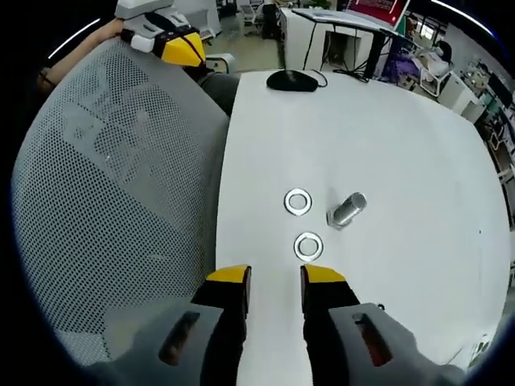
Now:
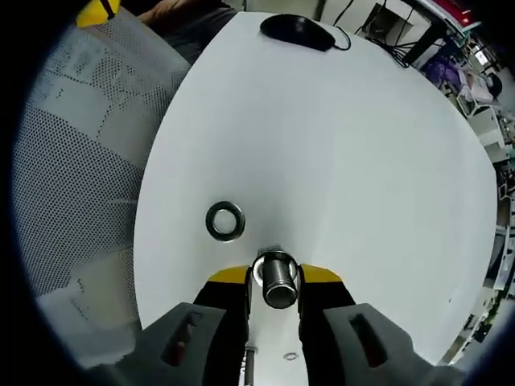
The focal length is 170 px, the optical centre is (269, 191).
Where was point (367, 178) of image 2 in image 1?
[369, 157]
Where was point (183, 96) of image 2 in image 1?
[235, 135]
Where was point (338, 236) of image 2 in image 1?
[369, 194]
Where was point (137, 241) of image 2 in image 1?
[219, 244]
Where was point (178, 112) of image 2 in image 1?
[236, 145]
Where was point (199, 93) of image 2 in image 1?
[248, 132]
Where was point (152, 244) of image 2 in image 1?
[238, 240]
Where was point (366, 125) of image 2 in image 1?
[356, 128]
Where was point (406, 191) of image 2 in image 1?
[398, 158]
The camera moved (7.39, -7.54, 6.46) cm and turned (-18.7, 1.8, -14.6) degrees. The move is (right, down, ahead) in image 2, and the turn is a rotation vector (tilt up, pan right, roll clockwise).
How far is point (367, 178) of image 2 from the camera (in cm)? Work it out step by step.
In image 1: (369, 157)
Lens distortion: too large to triangulate
Depth by eye ≈ 15.9 cm
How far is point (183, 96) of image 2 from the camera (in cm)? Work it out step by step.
In image 1: (235, 135)
Lens distortion: too large to triangulate
Depth by eye ≈ 16.1 cm
